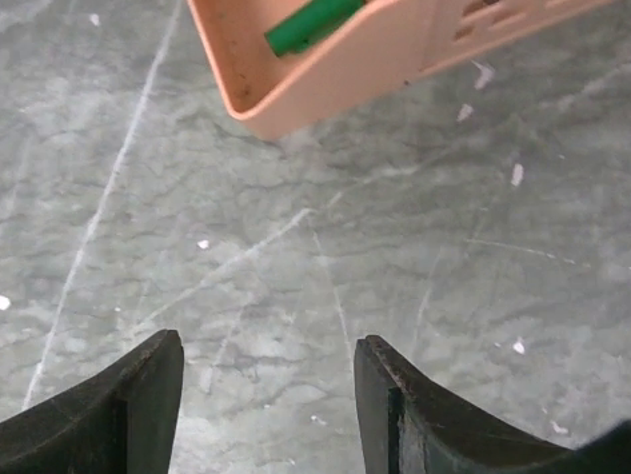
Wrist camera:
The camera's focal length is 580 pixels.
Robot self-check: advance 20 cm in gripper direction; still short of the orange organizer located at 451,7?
no

